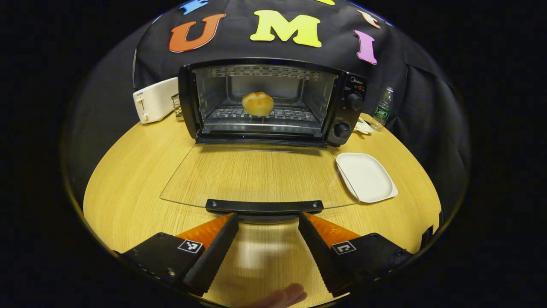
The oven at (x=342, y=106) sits 20.0 cm from the camera.
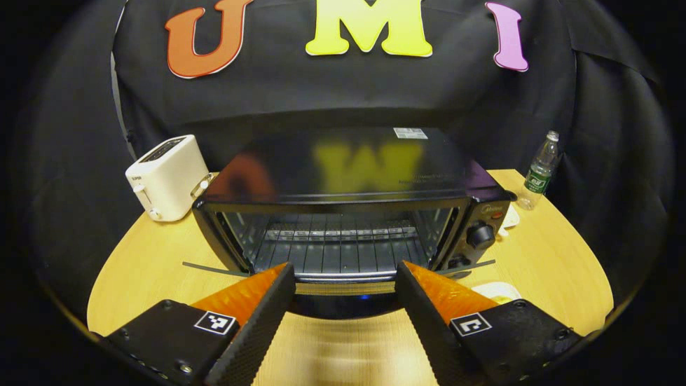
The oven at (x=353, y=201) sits 17.9 cm from the camera.
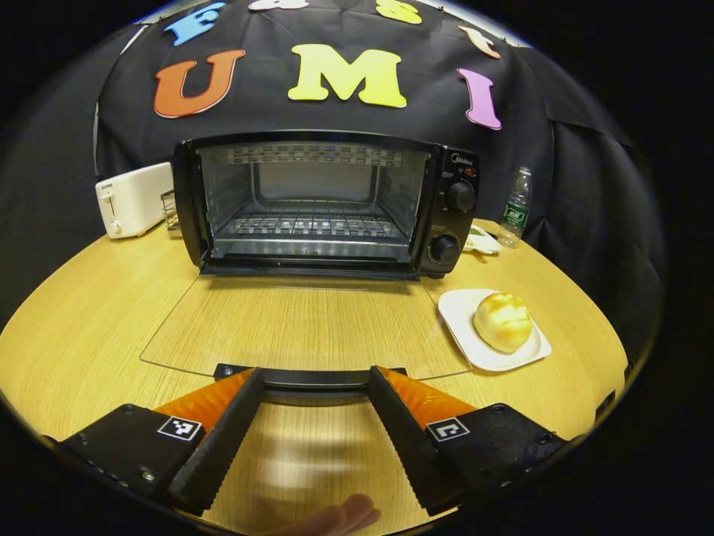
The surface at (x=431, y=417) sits 8.1 cm from the camera.
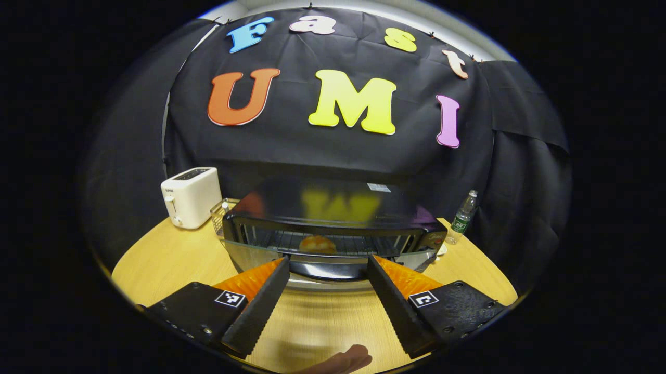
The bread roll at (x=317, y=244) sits 27.1 cm from the camera.
